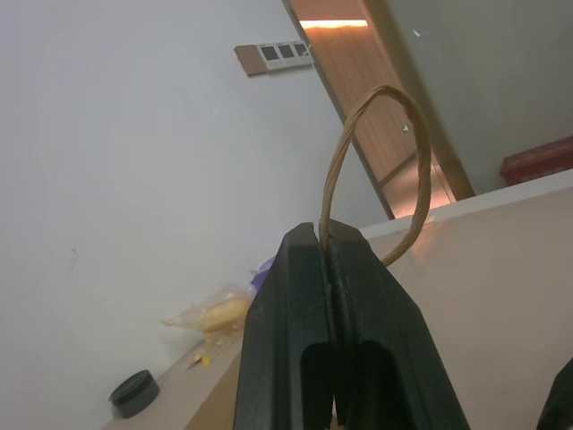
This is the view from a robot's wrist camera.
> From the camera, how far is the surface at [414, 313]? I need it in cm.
6.5 centimeters.
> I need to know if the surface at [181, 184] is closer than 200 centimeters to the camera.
Yes.
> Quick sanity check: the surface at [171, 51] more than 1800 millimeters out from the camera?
No.
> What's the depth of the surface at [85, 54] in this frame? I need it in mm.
761 millimeters.
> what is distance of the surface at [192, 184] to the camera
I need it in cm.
80.8 centimeters.
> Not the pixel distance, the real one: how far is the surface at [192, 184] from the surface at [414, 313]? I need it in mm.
784 millimeters.
